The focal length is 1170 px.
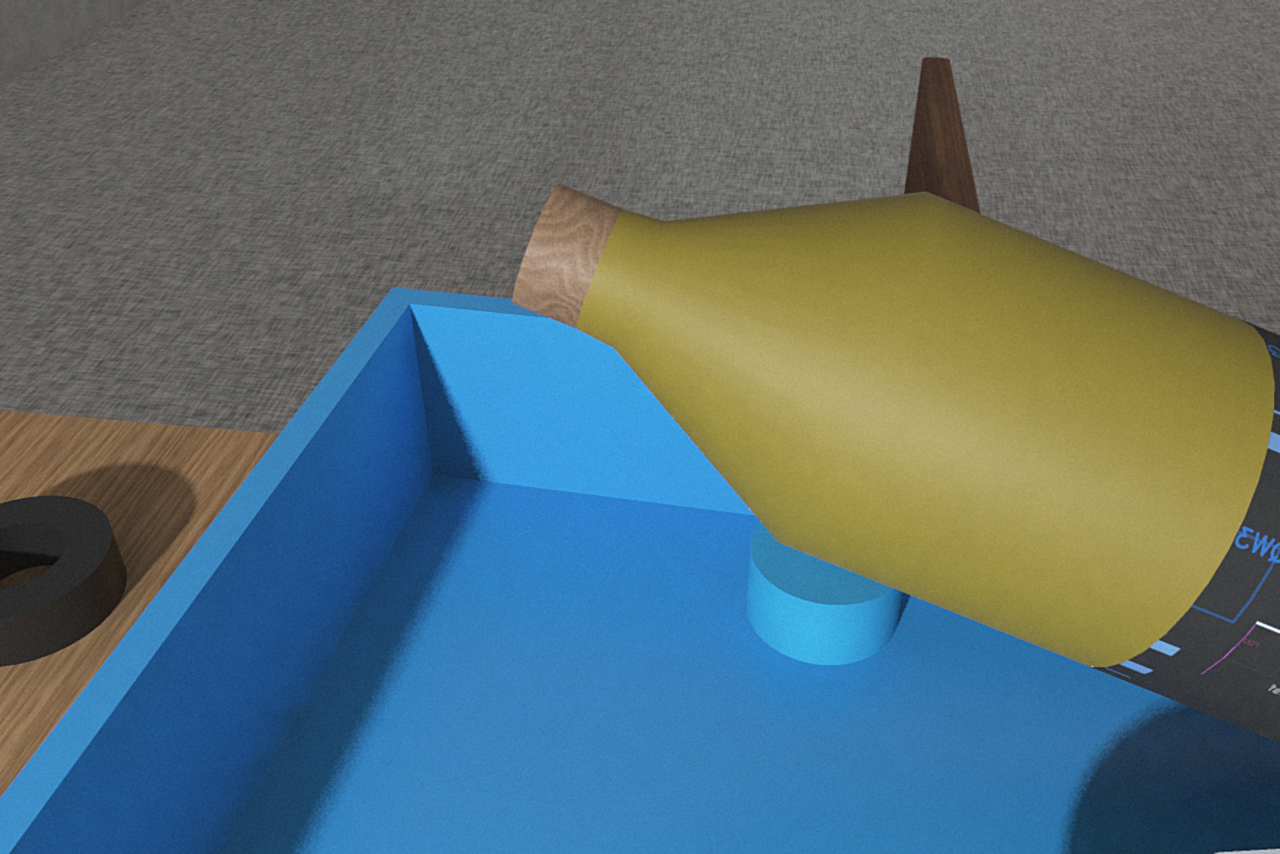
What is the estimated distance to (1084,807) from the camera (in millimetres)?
314

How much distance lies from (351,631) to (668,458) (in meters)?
0.119

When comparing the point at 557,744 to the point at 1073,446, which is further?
the point at 557,744

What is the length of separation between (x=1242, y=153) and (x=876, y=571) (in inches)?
126.21

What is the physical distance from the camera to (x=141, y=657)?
0.263 m

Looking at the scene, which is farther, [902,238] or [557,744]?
[557,744]

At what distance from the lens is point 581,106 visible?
10.828ft

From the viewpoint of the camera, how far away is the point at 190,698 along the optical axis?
281 millimetres

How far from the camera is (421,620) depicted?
0.372 m

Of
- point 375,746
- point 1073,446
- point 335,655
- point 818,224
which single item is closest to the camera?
point 1073,446

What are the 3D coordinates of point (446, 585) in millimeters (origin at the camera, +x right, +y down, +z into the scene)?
(-63, 52, 384)

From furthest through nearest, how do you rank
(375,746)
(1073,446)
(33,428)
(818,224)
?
(33,428) → (375,746) → (818,224) → (1073,446)

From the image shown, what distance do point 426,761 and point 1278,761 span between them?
0.776 ft

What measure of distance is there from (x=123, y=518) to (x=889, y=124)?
118.66 inches

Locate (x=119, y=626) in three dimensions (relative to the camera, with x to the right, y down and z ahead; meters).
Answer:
(-0.166, 0.064, 0.374)

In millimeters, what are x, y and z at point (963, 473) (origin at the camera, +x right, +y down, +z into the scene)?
(65, 9, 236)

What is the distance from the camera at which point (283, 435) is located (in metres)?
0.330

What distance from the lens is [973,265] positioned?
0.241m

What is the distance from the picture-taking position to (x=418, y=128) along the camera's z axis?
3.176 metres

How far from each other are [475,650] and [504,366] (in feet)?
0.316

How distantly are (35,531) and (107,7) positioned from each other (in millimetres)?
4140

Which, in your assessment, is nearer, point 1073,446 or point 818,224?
point 1073,446

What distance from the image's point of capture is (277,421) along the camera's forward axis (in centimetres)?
207.3
